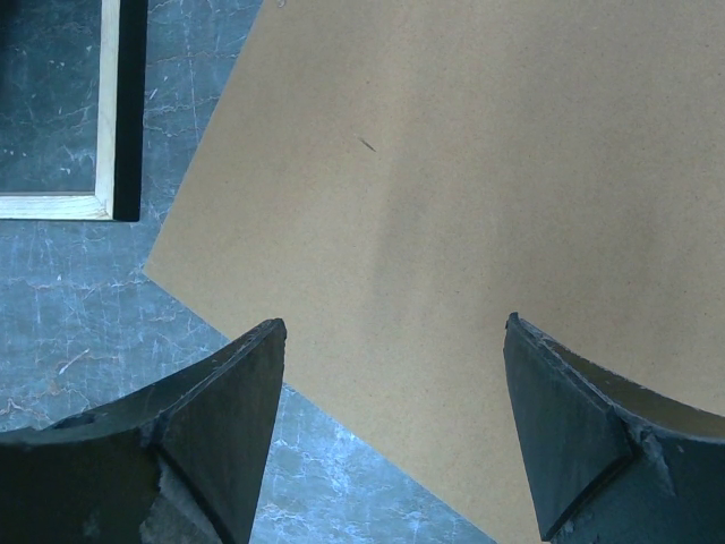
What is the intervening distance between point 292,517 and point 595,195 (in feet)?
0.772

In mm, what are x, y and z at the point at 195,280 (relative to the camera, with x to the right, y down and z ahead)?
(-101, 5, 307)

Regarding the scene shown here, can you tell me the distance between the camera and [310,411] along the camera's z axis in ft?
0.902

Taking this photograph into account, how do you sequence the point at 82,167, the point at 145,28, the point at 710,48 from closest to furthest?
the point at 710,48 < the point at 145,28 < the point at 82,167

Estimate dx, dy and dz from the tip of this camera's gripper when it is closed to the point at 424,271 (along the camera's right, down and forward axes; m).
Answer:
(0.022, -0.018, 0.099)

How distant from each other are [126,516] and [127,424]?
0.042 feet

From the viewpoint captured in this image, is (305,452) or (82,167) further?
(82,167)

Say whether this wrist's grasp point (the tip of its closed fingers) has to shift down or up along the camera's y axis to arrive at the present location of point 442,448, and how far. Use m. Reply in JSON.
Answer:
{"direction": "down", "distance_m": 0.071}

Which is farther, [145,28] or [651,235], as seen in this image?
[145,28]

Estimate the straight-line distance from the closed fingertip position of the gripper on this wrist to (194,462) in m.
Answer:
0.076

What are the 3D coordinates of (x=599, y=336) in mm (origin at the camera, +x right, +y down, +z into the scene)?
(108, 29, 215)

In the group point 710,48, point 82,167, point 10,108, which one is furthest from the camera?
point 10,108

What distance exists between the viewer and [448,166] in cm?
24.4

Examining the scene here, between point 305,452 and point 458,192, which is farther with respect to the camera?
point 305,452

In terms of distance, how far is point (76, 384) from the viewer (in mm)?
349

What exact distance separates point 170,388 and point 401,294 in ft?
0.557

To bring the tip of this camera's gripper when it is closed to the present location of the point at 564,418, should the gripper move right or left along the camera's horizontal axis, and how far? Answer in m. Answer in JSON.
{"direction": "right", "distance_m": 0.029}

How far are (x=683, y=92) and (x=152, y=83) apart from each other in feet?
0.989

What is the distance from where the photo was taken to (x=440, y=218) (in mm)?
245

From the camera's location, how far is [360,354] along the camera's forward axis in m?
0.262

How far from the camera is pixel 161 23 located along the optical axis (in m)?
0.319

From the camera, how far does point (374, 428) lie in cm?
25.9

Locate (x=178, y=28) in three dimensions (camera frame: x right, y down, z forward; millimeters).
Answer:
(-114, -152, 314)

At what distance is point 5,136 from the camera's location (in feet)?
1.244

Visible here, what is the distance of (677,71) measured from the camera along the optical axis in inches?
7.97

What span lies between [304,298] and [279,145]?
0.088 metres

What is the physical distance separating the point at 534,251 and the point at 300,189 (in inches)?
5.17
